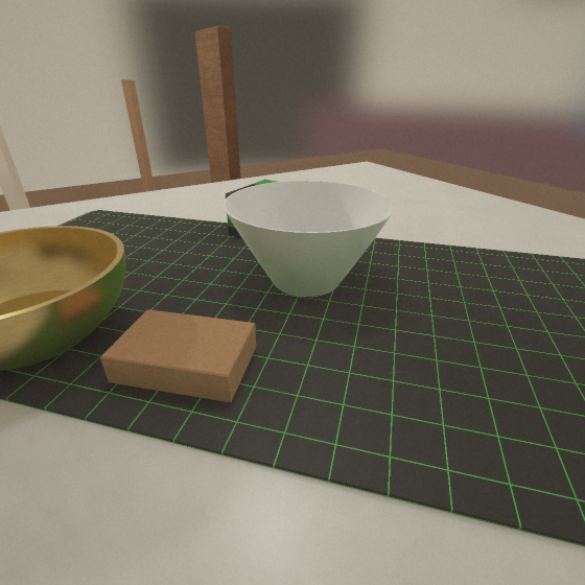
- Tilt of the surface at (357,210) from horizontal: 63 degrees
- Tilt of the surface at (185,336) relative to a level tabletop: 0 degrees
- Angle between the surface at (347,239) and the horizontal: 64 degrees
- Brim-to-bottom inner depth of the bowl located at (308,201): 65mm
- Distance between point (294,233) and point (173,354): 100mm
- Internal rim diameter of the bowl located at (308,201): 125mm
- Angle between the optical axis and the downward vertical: 59 degrees
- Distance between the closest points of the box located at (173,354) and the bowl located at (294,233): 51mm
